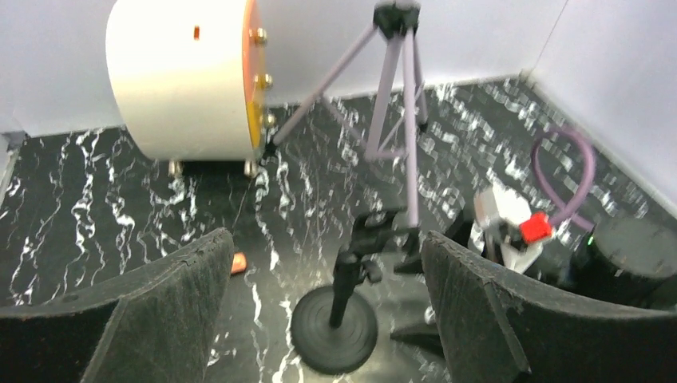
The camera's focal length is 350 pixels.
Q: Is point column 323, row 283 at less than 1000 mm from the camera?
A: yes
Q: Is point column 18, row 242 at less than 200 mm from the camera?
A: no
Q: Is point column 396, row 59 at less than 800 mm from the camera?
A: yes
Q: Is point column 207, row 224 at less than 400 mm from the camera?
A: no
